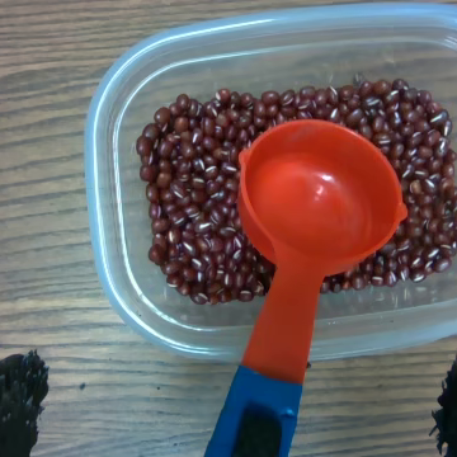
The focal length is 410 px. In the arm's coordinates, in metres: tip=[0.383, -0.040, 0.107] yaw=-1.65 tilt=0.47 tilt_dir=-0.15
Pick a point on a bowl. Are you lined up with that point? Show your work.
Bowl: at (433, 45)
Spot straight below the gripper: (243, 341)
Offset right in the picture ~ 0.070 m
Offset up in the picture ~ 0.105 m
Picture right, in the arm's axes = (cos(yaw), sin(yaw)) = (cos(-1.65), sin(-1.65)) = (-0.079, -0.997)
Picture up, in the arm's axes = (-sin(yaw), cos(yaw)) = (0.997, -0.079)
Move = offset right * picture right + offset up * picture up = 0.070 * (-0.079, -0.997) + 0.105 * (0.997, -0.079) = (0.099, -0.078) m
New position = tip + move = (0.383, -0.040) + (0.099, -0.078) = (0.482, -0.118) m
Distance to move = sqrt(0.099**2 + (-0.078)**2) = 0.126 m
Lined up (within 0.02 m)? 0.126 >= 0.02, so no
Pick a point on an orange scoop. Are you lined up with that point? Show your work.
Orange scoop: at (323, 210)
Spot straight below the gripper: (243, 341)
Offset right in the picture ~ 0.034 m
Offset up in the picture ~ 0.046 m
Picture right, in the arm's axes = (cos(yaw), sin(yaw)) = (cos(-1.65), sin(-1.65)) = (-0.079, -0.997)
Picture up, in the arm's axes = (-sin(yaw), cos(yaw)) = (0.997, -0.079)
Move = offset right * picture right + offset up * picture up = 0.034 * (-0.079, -0.997) + 0.046 * (0.997, -0.079) = (0.043, -0.038) m
New position = tip + move = (0.383, -0.040) + (0.043, -0.038) = (0.426, -0.078) m
Distance to move = sqrt(0.043**2 + (-0.038)**2) = 0.057 m
Lined up (within 0.02 m)? 0.057 >= 0.02, so no
